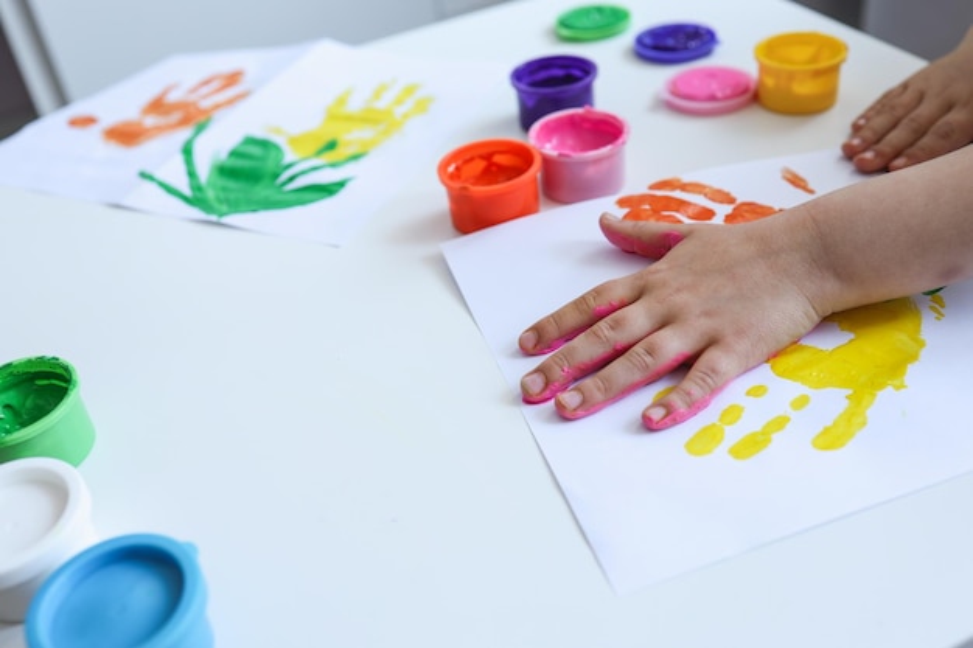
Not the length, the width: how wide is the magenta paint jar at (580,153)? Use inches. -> About 2 inches.
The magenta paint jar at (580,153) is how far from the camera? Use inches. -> About 27 inches.
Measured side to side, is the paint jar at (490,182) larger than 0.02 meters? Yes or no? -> Yes.
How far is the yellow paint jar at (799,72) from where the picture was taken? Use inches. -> About 28 inches.
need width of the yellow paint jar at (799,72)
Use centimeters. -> About 5 centimeters.
